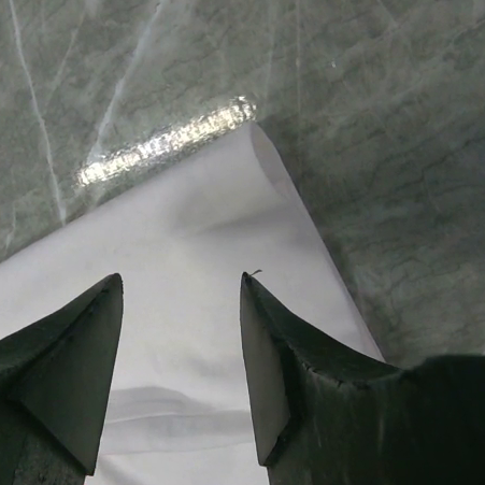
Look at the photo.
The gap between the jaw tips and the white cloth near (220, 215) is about 4 centimetres.
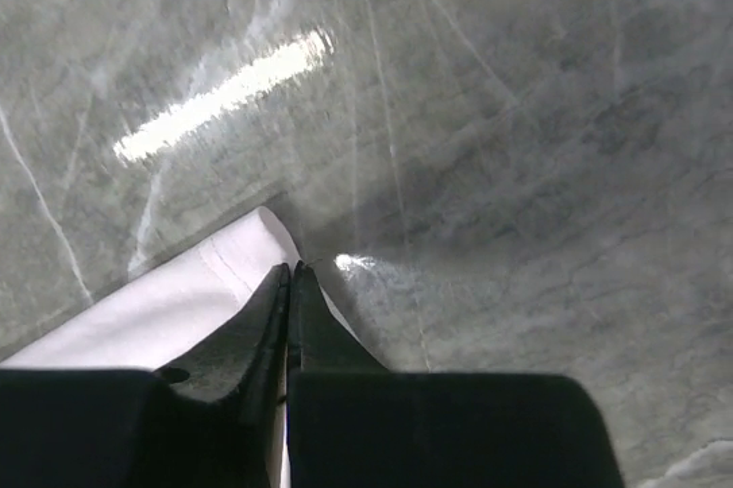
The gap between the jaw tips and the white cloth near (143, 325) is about 7 centimetres.
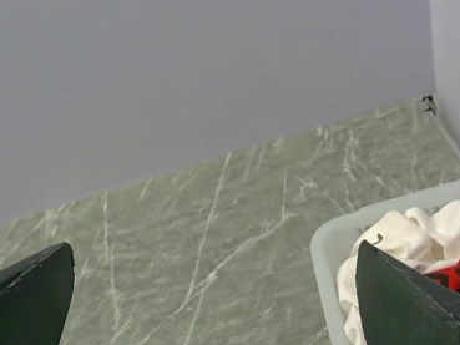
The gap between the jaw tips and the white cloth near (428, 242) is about 39 centimetres.
